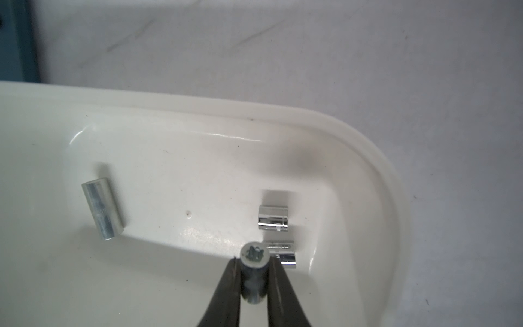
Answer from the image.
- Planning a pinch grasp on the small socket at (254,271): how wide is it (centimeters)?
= 1.2
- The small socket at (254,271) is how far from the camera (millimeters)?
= 79
